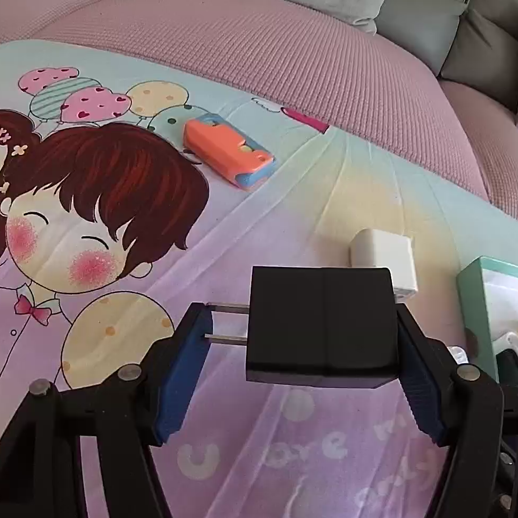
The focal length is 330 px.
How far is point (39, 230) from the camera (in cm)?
15.4
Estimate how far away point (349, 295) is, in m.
0.107
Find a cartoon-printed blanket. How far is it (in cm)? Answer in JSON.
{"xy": [48, 223], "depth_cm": 15.8}
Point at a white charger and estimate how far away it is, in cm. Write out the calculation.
Pixel: (371, 247)
Opposite edges: (356, 235), (416, 278)
Span in the image = √((416 − 356)² + (278 − 235)²) = 74 px
True span ≈ 5.1 cm
Distance from the camera = focal length × true span / span in the image = 330 × 5.1 / 74 = 22.7 cm
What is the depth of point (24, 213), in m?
0.153
